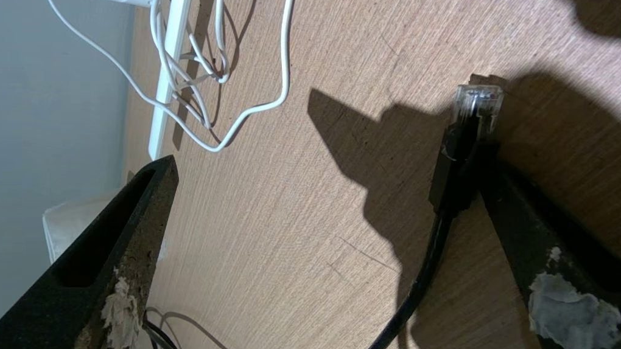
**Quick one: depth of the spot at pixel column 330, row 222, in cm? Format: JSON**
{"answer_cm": 19.5}

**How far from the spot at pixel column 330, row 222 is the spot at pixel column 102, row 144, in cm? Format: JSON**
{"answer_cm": 40.1}

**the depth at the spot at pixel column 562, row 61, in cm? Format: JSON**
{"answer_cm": 10.5}

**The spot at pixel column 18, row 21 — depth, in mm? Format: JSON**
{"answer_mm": 340}

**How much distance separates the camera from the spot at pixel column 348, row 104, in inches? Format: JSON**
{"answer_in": 6.7}

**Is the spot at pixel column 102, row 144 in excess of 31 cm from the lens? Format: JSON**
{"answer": true}

